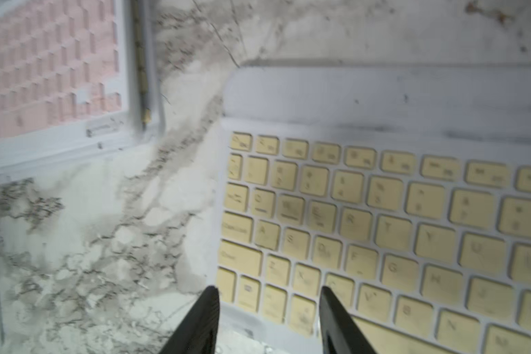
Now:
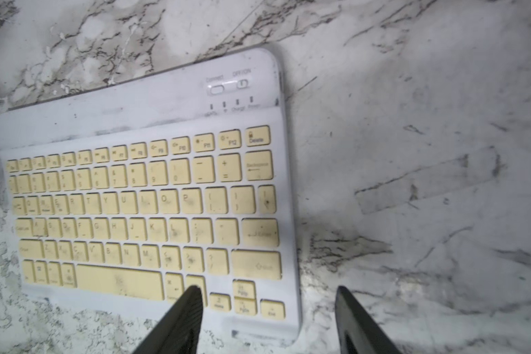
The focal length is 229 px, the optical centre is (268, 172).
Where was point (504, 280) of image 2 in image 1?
out of view
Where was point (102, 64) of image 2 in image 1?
[131, 267]
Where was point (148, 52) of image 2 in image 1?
[170, 266]
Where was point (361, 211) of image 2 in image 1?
out of view
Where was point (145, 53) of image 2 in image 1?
[168, 266]
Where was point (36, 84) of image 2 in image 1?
[74, 269]
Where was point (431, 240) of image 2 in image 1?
out of view
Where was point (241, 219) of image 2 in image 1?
out of view
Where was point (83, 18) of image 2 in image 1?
[113, 224]
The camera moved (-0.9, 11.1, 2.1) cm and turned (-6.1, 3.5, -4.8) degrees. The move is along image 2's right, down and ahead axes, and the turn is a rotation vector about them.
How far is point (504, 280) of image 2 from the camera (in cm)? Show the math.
In image 1: out of view, so can't triangulate
Depth ≈ 9.7 cm
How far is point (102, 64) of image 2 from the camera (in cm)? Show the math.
In image 1: (131, 267)
Lens distortion: small, but non-square pixels can throw off triangulation
Depth ≈ 15.9 cm
